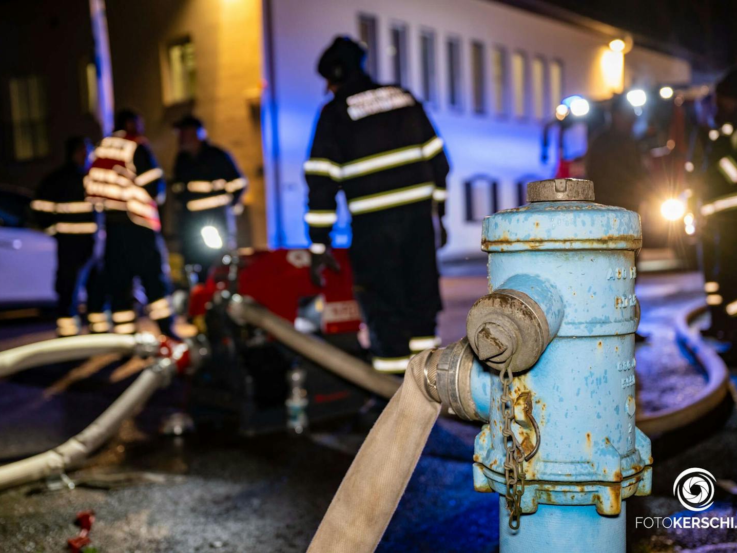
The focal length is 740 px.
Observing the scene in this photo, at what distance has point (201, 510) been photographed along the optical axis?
278 cm

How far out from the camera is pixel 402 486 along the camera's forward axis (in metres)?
1.67

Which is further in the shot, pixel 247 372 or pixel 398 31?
pixel 398 31

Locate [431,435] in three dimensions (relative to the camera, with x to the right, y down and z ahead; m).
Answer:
(0.31, 0.78, 3.64)

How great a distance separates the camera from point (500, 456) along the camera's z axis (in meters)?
1.55

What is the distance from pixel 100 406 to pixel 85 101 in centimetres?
1686

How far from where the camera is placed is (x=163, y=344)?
3.75 m

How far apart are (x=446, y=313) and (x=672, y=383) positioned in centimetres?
398

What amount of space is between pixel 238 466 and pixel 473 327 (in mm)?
2169

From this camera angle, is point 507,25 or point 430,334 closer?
point 430,334

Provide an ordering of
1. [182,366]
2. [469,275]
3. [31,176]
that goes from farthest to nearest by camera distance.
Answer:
1. [31,176]
2. [469,275]
3. [182,366]

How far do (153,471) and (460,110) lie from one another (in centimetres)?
1847

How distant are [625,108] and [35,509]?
5.83m

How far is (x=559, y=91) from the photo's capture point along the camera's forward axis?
24.4 m

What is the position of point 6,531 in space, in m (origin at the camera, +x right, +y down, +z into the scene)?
(-1.28, 0.90, 2.66)

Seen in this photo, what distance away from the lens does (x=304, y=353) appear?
131 inches

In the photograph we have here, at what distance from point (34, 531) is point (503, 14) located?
70.6ft

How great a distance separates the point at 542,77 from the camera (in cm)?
2387

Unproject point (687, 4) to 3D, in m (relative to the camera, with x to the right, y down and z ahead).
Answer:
(11.29, -9.59, 26.01)

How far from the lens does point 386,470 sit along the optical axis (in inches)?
65.6

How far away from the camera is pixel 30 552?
245 centimetres

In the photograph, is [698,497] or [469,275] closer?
[698,497]

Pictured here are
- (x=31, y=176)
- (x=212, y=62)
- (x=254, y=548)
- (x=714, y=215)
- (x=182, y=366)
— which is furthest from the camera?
(x=31, y=176)
